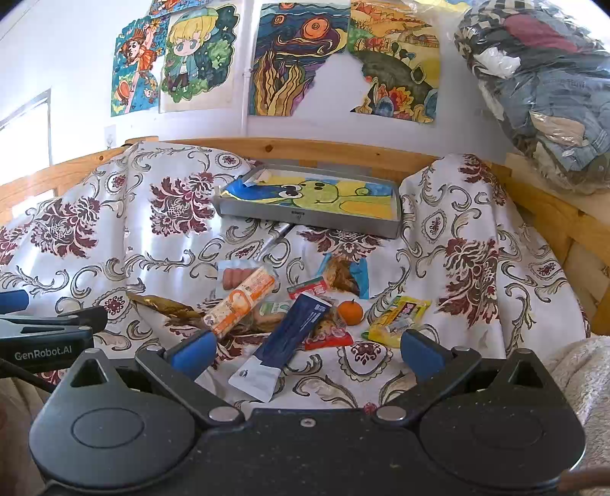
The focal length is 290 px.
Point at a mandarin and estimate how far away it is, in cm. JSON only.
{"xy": [351, 312], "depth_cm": 37.9}
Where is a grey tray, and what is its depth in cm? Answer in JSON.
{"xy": [305, 218], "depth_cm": 52.1}
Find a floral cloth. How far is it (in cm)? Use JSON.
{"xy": [114, 244], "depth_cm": 44.7}
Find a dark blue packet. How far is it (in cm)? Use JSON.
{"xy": [284, 343], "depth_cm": 31.1}
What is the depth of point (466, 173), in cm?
51.0
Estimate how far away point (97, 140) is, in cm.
80.9
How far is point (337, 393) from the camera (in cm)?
28.7
